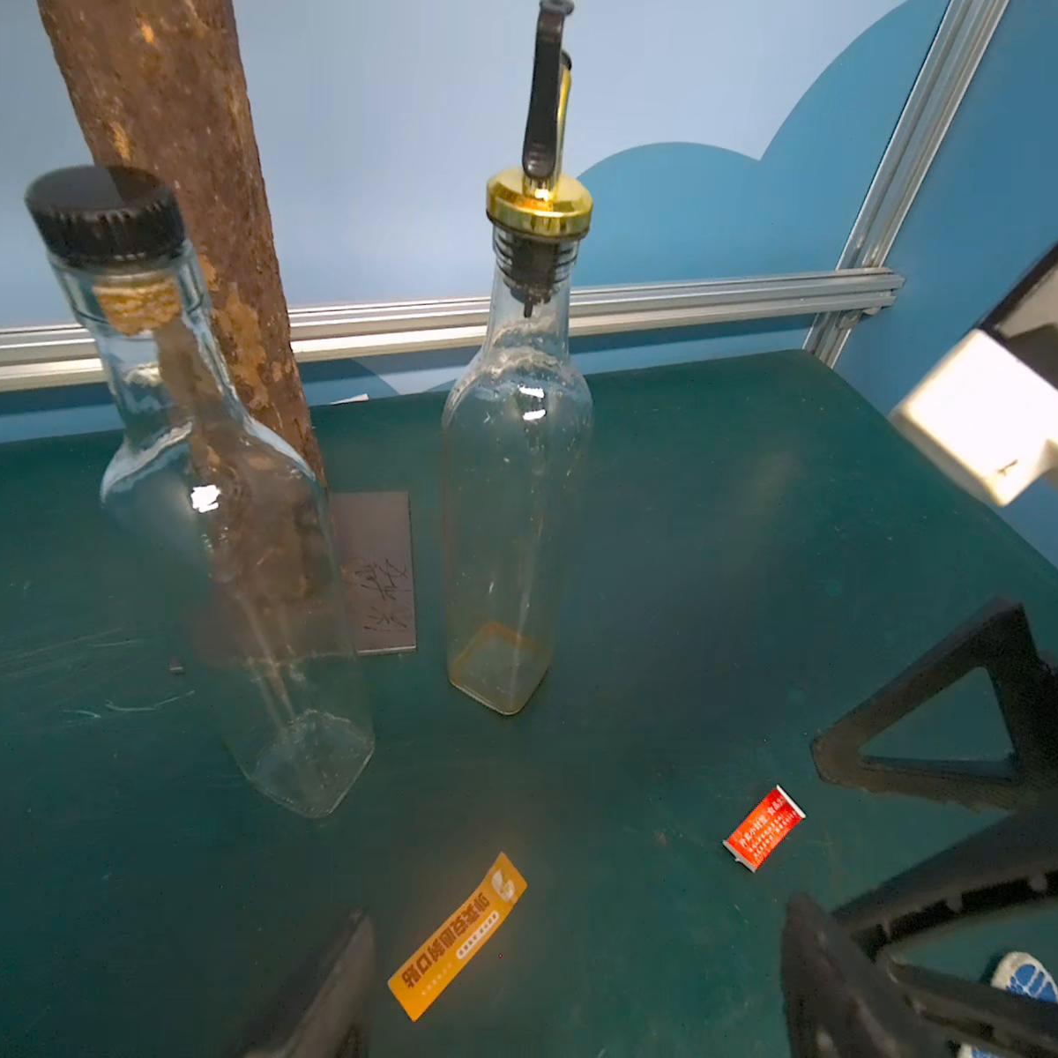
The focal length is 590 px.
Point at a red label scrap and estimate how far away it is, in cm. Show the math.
Position in the image: (761, 831)
Edges: (737, 859), (792, 800)
Size in pixels = √((792 - 737)² + (859 - 800)²) = 81 px
Physical size ≈ 4.8 cm
Depth = focal length · physical size / size in pixels = 590 · 4.8 / 81 = 35.0 cm
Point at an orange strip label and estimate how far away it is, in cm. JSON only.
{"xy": [443, 953], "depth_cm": 28.1}
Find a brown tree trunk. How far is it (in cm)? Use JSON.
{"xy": [150, 56], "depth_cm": 18.7}
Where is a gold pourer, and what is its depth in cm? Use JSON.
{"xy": [538, 204], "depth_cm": 18.6}
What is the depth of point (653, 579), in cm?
44.5
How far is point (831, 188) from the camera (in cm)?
61.4
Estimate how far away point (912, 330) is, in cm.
64.1
